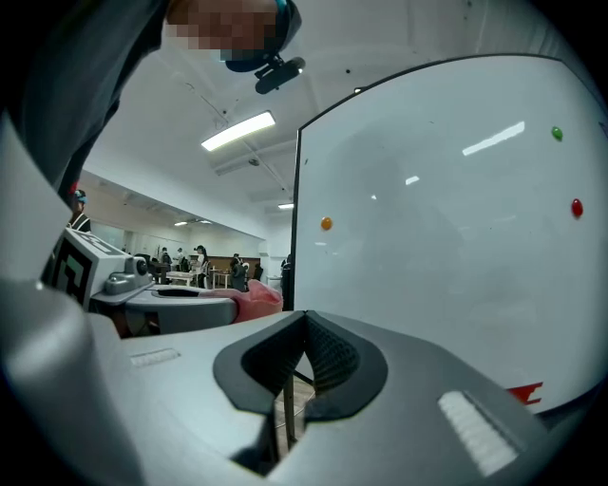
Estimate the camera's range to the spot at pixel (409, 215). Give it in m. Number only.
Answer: 0.26
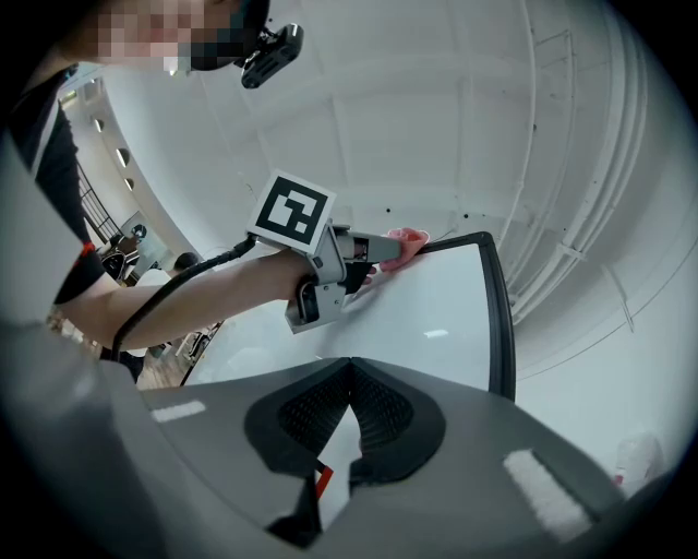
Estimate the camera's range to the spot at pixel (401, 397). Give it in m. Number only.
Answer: 0.08
